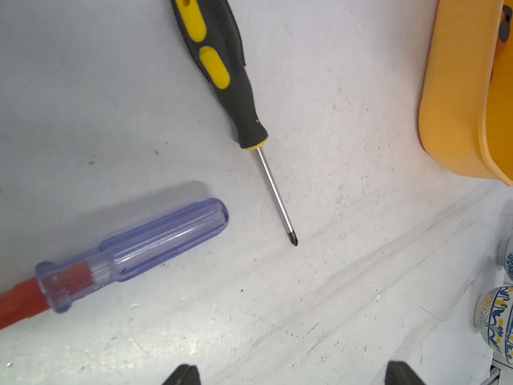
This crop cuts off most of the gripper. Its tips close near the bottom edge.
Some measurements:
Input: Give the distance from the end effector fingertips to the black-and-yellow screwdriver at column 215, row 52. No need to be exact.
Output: 5 inches
